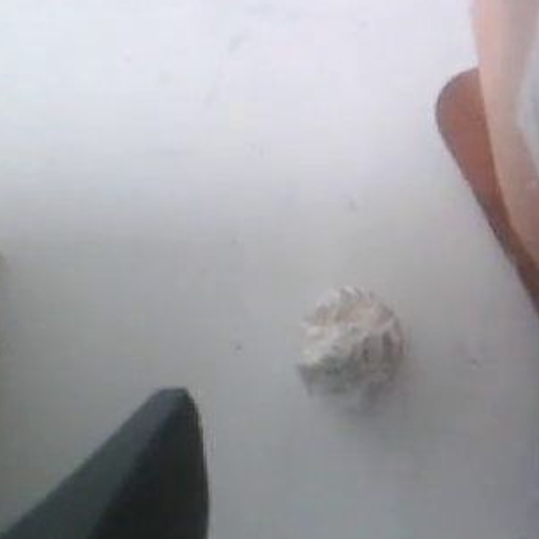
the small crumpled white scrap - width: 1.8 cm
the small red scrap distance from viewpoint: Small red scrap not found
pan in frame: No
